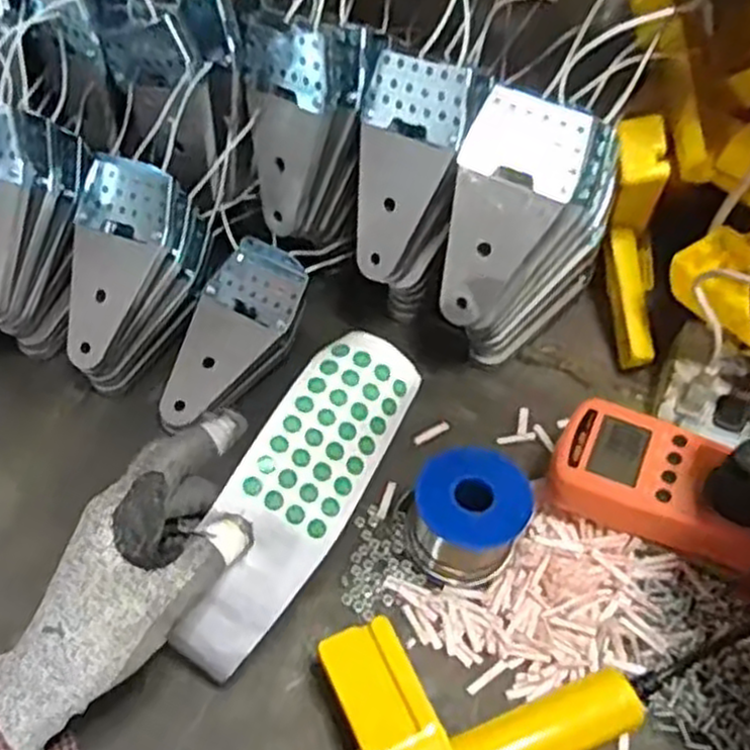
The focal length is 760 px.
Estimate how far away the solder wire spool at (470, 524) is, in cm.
46.1
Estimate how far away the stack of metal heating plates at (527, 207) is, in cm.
49.6
